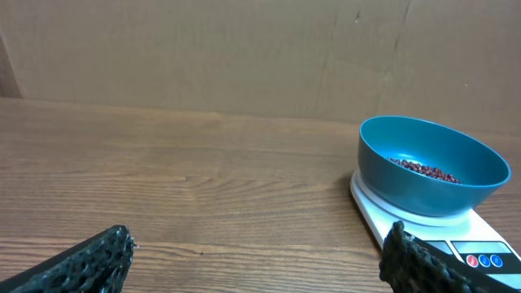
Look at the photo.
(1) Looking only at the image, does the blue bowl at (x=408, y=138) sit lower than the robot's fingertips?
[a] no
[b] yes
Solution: [a]
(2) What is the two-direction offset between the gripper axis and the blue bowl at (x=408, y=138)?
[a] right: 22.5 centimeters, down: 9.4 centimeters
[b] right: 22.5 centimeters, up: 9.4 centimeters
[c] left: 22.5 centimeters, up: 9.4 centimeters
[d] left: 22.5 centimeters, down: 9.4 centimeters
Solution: [a]
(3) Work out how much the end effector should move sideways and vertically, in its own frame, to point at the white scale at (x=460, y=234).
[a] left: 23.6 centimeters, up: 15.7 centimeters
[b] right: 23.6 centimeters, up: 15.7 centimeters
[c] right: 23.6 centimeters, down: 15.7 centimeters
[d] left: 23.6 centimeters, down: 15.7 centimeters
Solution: [c]
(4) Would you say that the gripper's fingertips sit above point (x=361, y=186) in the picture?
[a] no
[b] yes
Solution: [a]
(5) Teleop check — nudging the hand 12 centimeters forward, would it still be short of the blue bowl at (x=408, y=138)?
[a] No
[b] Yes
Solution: [b]
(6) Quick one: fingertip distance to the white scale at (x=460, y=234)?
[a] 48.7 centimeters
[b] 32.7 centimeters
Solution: [b]
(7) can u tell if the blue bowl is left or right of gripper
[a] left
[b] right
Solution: [b]
